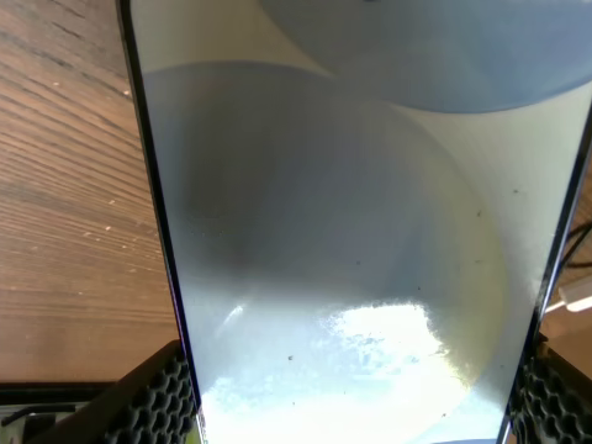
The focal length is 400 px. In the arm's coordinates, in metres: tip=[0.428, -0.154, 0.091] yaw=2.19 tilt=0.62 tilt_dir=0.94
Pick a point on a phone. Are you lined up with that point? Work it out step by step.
Phone: at (370, 127)
Spot straight below the gripper: (338, 364)
Gap right in the image ≈ 0.012 m
Gap up in the image ≈ 0.051 m
Image right, in the arm's axes = (cos(yaw), sin(yaw)) = (cos(2.19), sin(2.19)) = (-0.580, 0.814)
Image up, in the arm's axes = (-sin(yaw), cos(yaw)) = (-0.814, -0.580)
Move = gap right × image right + gap up × image up = 0.012 × (-0.580, 0.814) + 0.051 × (-0.814, -0.580) = (-0.048, -0.020) m
Goal = tip + move = (0.428, -0.154) + (-0.048, -0.020) = (0.380, -0.174) m
Length of the move = √((-0.048)² + (-0.020)²) = 0.052 m
Lined up (within 0.02 m)? 0.052 ≥ 0.02, so no
